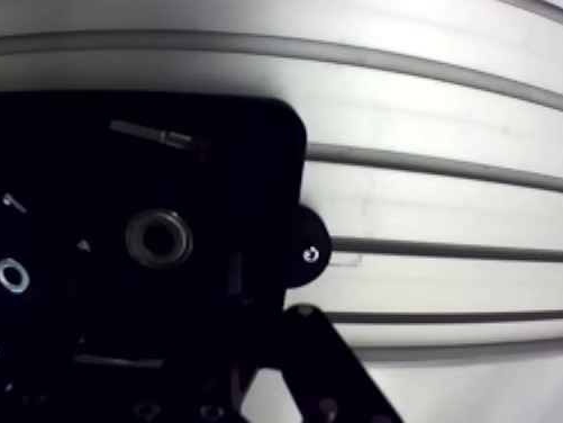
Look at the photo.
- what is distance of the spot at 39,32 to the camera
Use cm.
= 17.3
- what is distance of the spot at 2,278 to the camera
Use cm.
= 21.6
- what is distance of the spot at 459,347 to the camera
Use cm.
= 27.7
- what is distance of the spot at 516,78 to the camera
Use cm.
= 20.2
